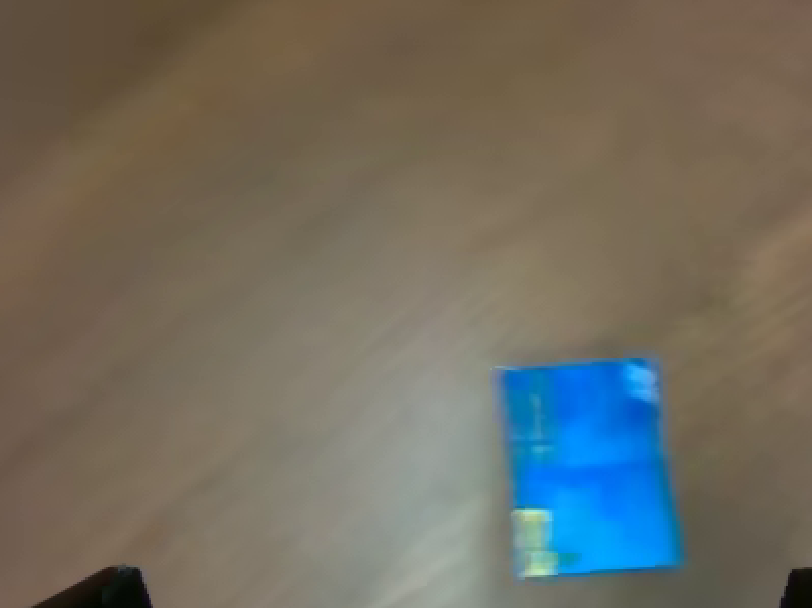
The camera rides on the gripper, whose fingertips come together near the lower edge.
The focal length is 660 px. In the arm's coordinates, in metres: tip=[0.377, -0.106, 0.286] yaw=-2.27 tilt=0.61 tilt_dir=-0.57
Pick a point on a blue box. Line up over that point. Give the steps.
Blue box: pixel (591, 468)
Spot straight below the gripper: (499, 510)
Error right in the picture ≈ 0.049 m
Error up in the picture ≈ 0.024 m
Picture right, in the arm's axes = (cos(yaw), sin(yaw)) = (cos(-2.27), sin(-2.27)) = (-0.644, -0.765)
Picture up, in the arm's axes = (-sin(yaw), cos(yaw)) = (0.765, -0.644)
Move = error right * picture right + error up * picture up = 0.049 * (-0.644, -0.765) + 0.024 * (0.765, -0.644) = (-0.013, -0.053) m
Goal = tip + move = (0.377, -0.106) + (-0.013, -0.053) = (0.364, -0.159) m
Distance to move = sqrt((-0.013)^2 + (-0.053)^2) = 0.055 m
Lined up already (within 0.02 m)? 0.055 >= 0.02, so no
